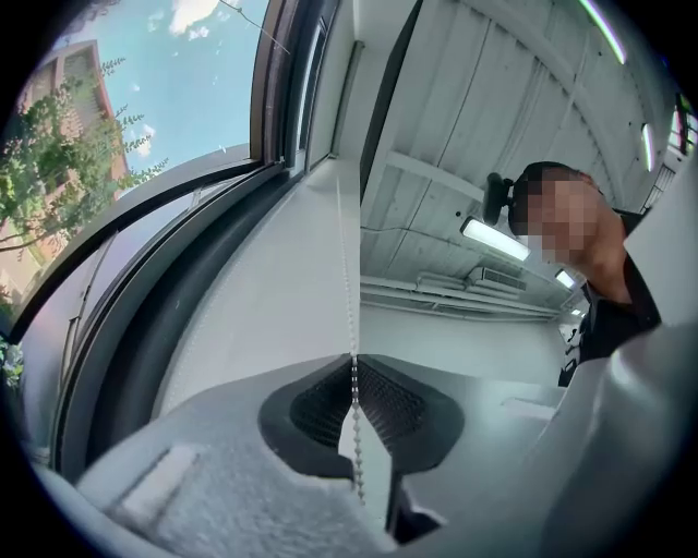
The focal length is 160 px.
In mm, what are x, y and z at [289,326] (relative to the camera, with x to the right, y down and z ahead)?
(-76, 64, 201)

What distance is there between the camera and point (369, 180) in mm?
1145

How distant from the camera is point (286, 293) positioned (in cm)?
23.4

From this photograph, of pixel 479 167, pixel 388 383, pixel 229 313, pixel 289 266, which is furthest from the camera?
pixel 479 167

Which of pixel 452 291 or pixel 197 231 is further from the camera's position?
pixel 452 291

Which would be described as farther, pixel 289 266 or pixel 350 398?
pixel 289 266

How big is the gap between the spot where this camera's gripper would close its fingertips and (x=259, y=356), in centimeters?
13.3

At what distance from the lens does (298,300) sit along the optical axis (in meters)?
0.231

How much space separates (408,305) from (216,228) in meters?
2.144

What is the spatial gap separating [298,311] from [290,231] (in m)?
0.194

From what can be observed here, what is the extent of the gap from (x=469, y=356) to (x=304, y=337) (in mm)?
2588

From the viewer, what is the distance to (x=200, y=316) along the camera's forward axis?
0.176 metres

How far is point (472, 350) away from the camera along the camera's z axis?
74.48 inches

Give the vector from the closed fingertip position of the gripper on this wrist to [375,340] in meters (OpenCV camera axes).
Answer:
(0.306, 0.681, 1.692)

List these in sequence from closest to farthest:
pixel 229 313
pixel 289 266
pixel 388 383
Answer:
pixel 388 383 < pixel 229 313 < pixel 289 266

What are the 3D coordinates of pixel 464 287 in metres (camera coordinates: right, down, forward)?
(1.560, 0.141, 1.952)

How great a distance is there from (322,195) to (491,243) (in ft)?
5.587

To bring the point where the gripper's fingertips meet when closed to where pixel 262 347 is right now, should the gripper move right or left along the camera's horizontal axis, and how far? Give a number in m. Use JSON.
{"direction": "left", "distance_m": 0.112}

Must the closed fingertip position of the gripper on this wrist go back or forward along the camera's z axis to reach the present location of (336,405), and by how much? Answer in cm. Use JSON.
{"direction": "back", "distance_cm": 2.6}

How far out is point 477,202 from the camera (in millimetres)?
1333

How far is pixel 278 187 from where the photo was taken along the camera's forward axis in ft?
1.283

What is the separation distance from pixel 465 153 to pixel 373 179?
87.4 centimetres

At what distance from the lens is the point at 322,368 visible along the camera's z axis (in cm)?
8.7

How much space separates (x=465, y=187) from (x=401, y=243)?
0.855 metres

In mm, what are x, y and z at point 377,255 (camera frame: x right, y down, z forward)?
(355, -256, 1944)

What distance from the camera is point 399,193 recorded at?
1.387 meters

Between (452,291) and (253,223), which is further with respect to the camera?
(452,291)
